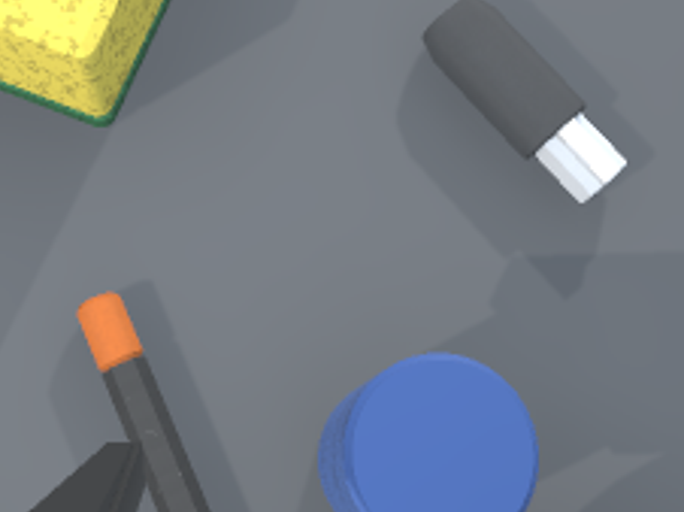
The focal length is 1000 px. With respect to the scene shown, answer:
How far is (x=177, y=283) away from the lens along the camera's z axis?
0.206 m

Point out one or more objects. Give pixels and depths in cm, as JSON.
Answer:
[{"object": "cylinder", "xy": [431, 458], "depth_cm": 16.1}, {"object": "plug", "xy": [522, 95], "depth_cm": 21.1}]

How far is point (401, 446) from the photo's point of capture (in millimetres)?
161

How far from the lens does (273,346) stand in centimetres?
20.5

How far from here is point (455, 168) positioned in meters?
0.219

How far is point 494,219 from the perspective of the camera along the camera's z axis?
0.712 feet

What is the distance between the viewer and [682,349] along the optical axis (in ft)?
0.708

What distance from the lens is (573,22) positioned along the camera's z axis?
230 millimetres
